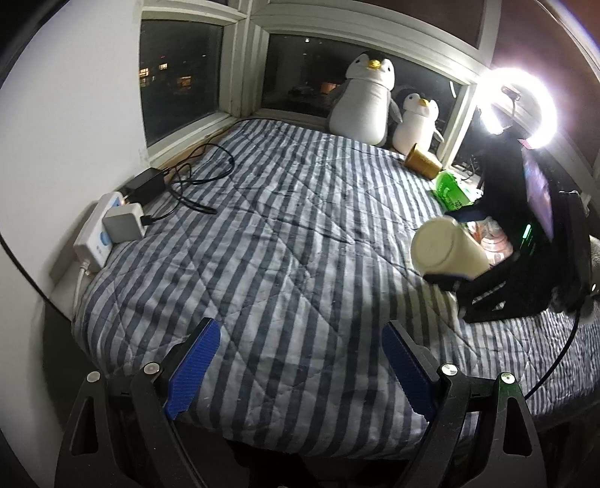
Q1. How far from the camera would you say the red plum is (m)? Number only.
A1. Not in frame

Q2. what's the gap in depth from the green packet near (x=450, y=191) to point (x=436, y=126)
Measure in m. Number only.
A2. 0.188

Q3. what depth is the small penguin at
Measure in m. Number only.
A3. 0.535

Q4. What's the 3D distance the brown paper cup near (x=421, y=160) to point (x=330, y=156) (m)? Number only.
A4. 0.236

